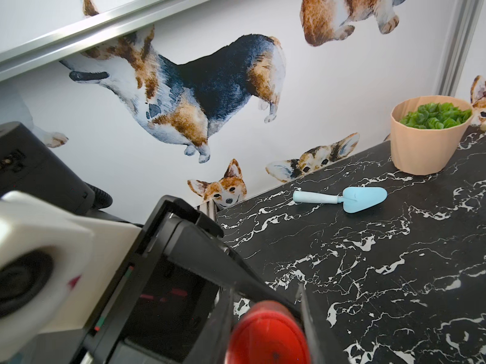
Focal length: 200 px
the depth move for the red lid to reach the blue trowel, relative to the camera, is farther
Horizontal move in the image needed to bring the red lid to the blue trowel: right.
The way the red lid must go, vertically in the frame, to land at the blue trowel is up.
